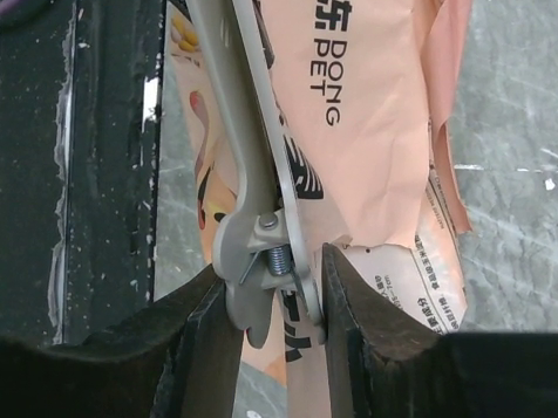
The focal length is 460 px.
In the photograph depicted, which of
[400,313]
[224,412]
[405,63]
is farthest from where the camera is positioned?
[405,63]

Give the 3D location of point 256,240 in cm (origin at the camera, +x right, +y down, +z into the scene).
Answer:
(-0.6, 0.8, 12.0)

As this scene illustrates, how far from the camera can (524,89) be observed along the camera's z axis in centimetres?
28.1

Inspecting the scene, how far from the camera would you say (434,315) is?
0.665ft

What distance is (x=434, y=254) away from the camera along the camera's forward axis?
0.678 ft

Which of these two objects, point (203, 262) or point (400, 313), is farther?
point (203, 262)

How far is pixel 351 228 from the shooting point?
0.600ft

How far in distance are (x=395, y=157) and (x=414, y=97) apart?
0.084ft

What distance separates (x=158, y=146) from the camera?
12.49 inches

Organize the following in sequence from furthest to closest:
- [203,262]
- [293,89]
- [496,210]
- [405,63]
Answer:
1. [203,262]
2. [496,210]
3. [405,63]
4. [293,89]

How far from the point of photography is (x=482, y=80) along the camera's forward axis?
0.285 m

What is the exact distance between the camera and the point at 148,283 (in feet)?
1.048

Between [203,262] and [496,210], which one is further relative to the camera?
[203,262]

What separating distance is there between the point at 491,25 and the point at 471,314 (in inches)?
7.27

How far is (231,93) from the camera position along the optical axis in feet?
0.349

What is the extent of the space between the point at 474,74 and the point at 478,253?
114mm

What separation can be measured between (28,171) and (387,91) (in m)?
0.263

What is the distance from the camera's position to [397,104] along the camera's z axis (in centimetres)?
18.4

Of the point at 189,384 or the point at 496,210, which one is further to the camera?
the point at 496,210

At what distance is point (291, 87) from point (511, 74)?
0.635ft

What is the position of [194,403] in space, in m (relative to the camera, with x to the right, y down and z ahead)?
(-0.015, 0.034, 0.082)

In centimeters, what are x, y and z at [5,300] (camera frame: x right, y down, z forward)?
(-19.2, 6.4, 33.1)

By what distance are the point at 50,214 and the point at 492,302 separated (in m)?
0.301
